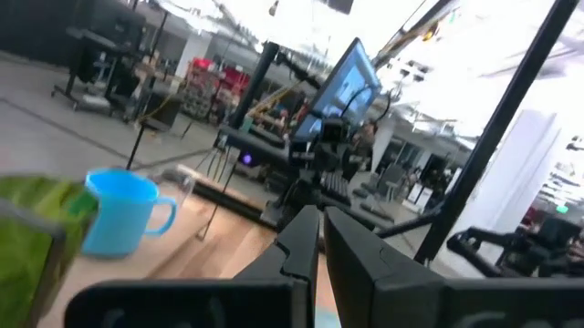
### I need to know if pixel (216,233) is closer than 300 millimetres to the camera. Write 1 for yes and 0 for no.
0

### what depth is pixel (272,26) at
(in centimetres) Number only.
510.1

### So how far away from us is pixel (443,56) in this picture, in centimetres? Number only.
500.6

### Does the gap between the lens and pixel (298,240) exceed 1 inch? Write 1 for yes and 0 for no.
1

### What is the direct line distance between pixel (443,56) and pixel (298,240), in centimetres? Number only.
587.2

